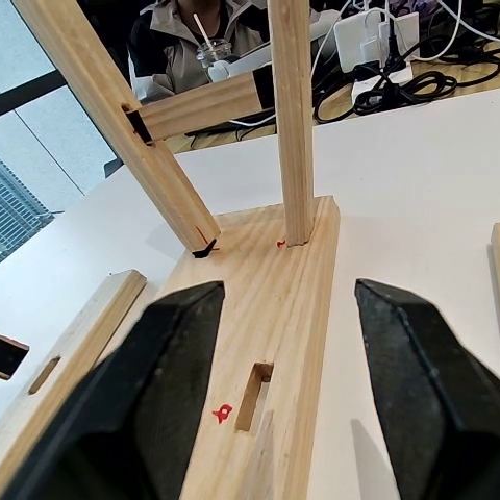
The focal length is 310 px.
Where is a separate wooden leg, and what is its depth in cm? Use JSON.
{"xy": [61, 28], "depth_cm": 20.7}
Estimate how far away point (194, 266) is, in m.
0.271
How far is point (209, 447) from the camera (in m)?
0.154
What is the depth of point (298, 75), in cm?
18.5
